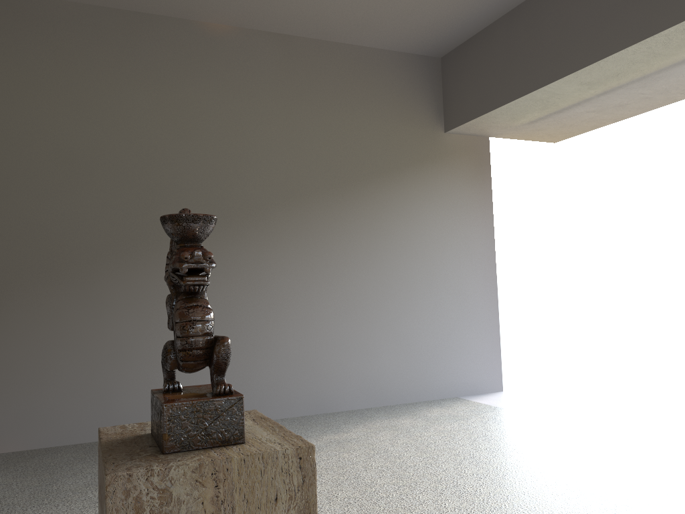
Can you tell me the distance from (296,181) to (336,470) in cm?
233

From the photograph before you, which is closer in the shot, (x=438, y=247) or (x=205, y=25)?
(x=205, y=25)

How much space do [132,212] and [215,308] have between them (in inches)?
35.3

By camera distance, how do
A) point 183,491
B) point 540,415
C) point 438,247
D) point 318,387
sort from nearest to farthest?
point 183,491 → point 540,415 → point 318,387 → point 438,247

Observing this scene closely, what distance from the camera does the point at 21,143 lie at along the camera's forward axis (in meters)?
3.90

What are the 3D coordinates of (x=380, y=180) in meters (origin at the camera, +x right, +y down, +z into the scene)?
(0.32, -0.59, 4.97)

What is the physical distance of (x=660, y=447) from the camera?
3323mm

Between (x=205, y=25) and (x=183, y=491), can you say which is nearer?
(x=183, y=491)

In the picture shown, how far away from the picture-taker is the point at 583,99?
4.46m

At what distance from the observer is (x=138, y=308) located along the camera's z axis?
412 centimetres

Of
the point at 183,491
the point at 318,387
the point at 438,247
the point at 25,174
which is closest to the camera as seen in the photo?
the point at 183,491

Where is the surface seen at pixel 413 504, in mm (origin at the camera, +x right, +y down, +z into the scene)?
(308, 1097, 2563)

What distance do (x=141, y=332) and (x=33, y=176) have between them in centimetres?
125

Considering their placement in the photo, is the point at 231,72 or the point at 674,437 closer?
the point at 674,437

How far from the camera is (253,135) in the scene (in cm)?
456

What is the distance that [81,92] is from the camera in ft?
13.4

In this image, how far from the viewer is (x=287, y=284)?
457 cm

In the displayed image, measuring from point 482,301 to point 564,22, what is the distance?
7.85 ft

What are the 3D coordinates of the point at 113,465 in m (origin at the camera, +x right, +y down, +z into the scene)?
(-0.31, 0.29, 0.81)

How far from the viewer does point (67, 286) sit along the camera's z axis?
3.94 meters

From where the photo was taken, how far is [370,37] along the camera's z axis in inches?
191

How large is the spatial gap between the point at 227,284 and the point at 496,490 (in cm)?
244

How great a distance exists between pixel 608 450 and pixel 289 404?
2.23 meters
